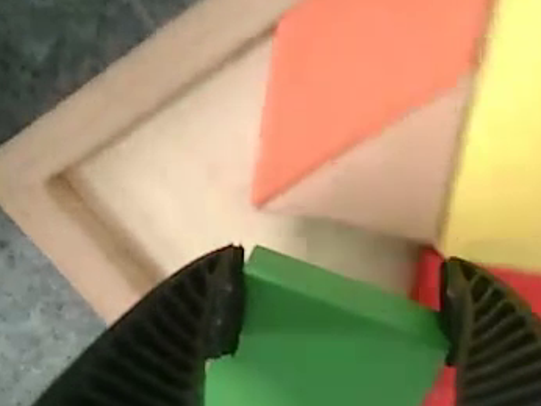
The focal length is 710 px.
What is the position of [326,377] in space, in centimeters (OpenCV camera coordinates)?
(1.0, 3.0, 12.7)

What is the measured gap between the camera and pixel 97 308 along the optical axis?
0.477ft

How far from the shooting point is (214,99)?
0.443ft

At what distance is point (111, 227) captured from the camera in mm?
145

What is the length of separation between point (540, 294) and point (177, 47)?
0.085 m

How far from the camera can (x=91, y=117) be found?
13.2 centimetres

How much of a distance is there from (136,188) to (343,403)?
0.186 ft

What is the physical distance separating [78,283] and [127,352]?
0.158 feet

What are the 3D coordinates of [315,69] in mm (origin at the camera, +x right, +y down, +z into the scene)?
(8, -24, 126)

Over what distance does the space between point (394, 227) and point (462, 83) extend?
30mm

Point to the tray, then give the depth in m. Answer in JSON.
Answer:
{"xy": [255, 14], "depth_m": 0.123}

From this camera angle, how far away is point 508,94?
4.90 inches

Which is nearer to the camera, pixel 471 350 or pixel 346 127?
pixel 471 350

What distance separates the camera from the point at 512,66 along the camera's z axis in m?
0.123

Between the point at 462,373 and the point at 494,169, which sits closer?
the point at 462,373

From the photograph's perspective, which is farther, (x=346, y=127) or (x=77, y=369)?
(x=346, y=127)

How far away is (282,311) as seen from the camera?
0.398ft

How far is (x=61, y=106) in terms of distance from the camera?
132mm
